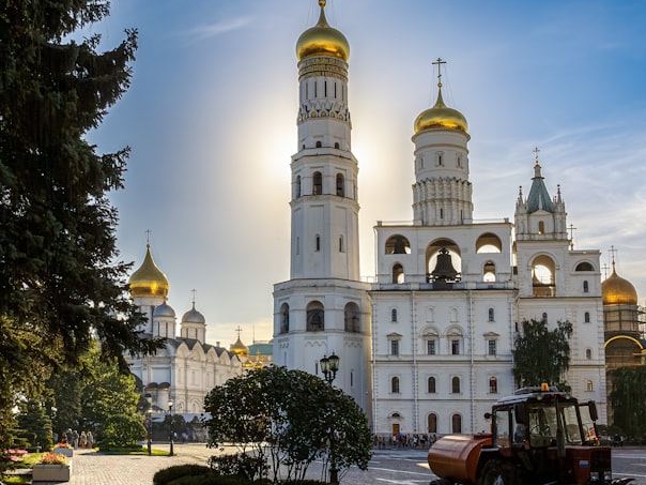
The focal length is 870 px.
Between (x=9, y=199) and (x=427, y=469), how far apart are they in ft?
71.5

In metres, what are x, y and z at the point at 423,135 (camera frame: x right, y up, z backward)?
(8.35, 8.90, -72.33)

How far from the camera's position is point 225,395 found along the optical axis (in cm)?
1772

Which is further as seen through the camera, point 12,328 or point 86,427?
point 86,427

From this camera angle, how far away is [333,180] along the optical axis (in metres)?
65.9

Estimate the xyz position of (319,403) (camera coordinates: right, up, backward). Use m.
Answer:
(-0.07, -3.15, -17.05)

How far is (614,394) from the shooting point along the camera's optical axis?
6517 centimetres

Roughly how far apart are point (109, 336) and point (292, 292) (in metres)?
48.9

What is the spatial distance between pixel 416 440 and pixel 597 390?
596 inches

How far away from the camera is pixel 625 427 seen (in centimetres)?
6416

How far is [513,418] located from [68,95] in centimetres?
934

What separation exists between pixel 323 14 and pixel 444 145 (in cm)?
1429

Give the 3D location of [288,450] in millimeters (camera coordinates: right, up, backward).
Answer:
(-670, -4031, -16860)

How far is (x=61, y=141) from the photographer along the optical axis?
14521 mm

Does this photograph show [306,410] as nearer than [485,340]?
Yes

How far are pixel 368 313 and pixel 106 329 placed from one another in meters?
53.0

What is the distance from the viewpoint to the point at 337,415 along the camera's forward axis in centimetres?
1698

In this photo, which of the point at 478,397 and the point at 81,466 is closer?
the point at 81,466

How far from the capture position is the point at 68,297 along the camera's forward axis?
15.3m

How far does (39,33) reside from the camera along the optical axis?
14.0 metres

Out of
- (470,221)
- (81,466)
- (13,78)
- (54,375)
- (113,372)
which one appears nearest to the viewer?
(13,78)

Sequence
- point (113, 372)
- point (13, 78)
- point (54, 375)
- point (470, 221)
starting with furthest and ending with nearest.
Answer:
point (470, 221) > point (113, 372) > point (54, 375) > point (13, 78)

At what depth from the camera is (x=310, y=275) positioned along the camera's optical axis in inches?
2567
